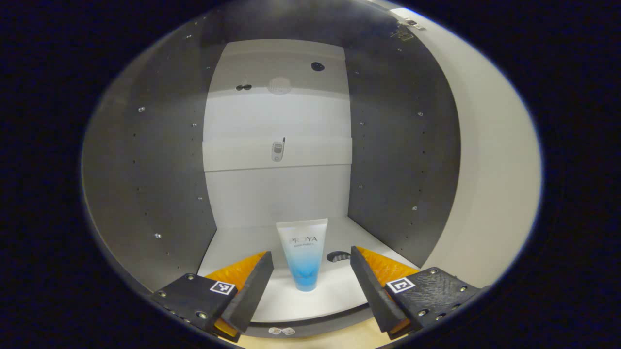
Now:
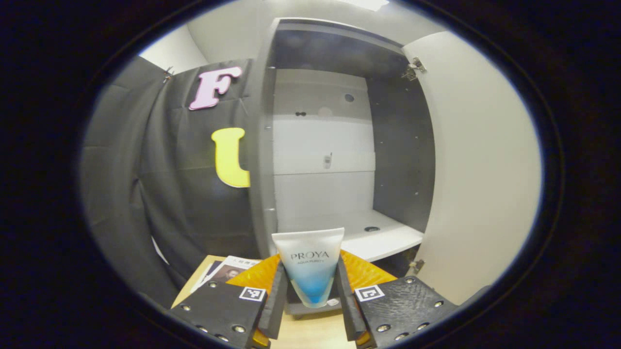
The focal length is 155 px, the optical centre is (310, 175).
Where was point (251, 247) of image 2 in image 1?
hidden
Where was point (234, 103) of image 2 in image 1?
hidden
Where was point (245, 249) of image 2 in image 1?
hidden
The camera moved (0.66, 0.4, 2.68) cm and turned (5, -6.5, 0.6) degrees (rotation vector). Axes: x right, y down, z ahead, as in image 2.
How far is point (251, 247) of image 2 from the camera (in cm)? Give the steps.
Match in image 1: hidden, so can't triangulate
Depth by eye ≈ 56.5 cm
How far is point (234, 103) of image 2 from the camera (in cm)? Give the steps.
Match in image 1: hidden, so can't triangulate
Depth by eye ≈ 53.4 cm
